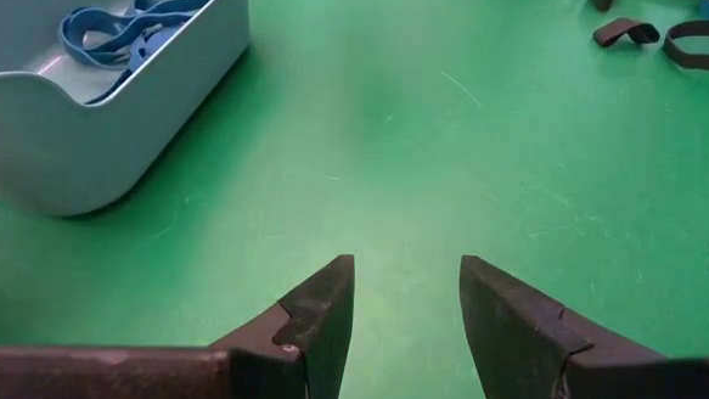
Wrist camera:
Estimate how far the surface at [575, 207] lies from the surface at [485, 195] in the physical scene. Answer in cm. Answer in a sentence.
They're about 6.4 cm apart.
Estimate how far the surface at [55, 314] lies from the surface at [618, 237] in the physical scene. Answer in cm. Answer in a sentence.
They're about 35.6 cm apart.
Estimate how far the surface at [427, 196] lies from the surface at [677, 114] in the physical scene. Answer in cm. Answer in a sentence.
They're about 24.3 cm apart.
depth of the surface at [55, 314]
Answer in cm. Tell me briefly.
Close to 22.9 cm.
